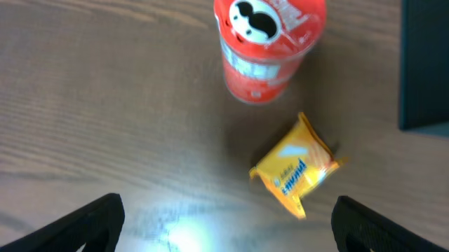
The gripper should point straight at the red can @ x=270, y=29. How far must it move in each in-plane direction? Answer in inches. Leave out the unit. Use signs: + is left and up.
(-1.1, 2.5)

Please find the distance between the yellow-orange snack packet @ x=295, y=166 and the gripper's fingertips. Answer in inches. Leave out the unit.
4.7

How far in front of the end effector tip, along its axis, is the red can @ x=270, y=29? Answer in inches. Leave out the unit.
3.2

Side offset from my fingertips to the white label @ x=257, y=71? Answer in inches. Leave out the unit. Use signs: + is left.
-0.9

